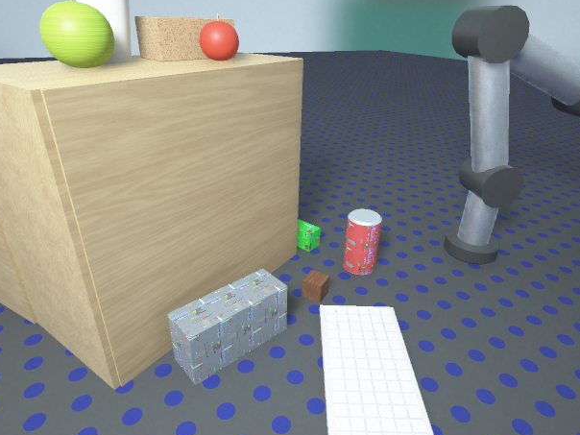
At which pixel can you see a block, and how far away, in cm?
(315, 286), 69.2 cm

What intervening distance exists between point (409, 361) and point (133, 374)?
400 mm

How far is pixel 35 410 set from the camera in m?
0.504

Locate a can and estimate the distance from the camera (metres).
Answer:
[362,241], 0.739 metres

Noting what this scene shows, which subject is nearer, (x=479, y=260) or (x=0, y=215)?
(x=0, y=215)

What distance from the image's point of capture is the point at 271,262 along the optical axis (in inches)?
30.32

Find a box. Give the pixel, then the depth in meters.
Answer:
[172,37], 0.571 meters

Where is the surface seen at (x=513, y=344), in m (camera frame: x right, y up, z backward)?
(0.364, -0.206, -0.622)

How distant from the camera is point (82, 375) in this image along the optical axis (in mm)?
553

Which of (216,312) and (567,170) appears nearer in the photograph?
(216,312)

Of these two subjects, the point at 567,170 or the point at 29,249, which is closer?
the point at 29,249

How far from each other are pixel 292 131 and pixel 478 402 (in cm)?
51.4

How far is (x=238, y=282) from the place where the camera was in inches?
23.79

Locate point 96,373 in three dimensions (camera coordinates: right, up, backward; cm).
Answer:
(-27.7, -22.3, -55.4)

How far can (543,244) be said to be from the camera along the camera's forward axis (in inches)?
35.62

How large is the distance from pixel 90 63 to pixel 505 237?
923mm

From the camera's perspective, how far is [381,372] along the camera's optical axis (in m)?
0.547

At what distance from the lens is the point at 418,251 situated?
86.7 centimetres

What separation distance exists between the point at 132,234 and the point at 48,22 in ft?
0.844

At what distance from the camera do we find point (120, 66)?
511mm
